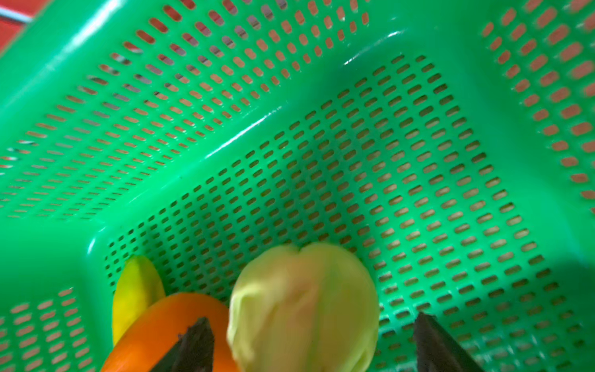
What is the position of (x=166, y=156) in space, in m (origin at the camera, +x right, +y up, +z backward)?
(-0.086, 0.018, -0.182)

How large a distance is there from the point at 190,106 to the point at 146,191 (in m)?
0.085

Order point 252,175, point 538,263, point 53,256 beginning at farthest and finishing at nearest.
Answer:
point 53,256, point 252,175, point 538,263

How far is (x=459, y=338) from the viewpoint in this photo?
135 mm

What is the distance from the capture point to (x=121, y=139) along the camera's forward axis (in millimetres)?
156

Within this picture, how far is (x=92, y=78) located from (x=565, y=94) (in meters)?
0.193

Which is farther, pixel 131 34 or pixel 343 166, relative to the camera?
pixel 343 166

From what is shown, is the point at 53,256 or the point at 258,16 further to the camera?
the point at 53,256

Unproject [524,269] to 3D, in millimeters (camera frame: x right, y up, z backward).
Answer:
(111, -38, -125)

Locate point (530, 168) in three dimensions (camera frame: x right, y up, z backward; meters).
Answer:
(0.112, 0.008, -0.121)

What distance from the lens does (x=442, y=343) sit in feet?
0.249

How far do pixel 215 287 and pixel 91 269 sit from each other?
0.115 m

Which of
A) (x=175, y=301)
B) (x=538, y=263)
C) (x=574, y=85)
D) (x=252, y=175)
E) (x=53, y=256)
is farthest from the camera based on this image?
(x=53, y=256)

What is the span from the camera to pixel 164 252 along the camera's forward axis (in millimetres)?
207

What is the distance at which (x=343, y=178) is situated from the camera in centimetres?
15.8

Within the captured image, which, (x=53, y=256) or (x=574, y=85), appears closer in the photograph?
(x=574, y=85)

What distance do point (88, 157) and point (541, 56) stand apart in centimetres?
22.5

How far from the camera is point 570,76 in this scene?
0.298 feet

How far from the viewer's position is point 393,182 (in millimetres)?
147

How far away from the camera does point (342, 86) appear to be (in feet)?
0.513

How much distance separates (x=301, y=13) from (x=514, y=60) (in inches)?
3.84

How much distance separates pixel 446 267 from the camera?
13.8 centimetres

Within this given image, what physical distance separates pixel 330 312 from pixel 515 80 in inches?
4.96
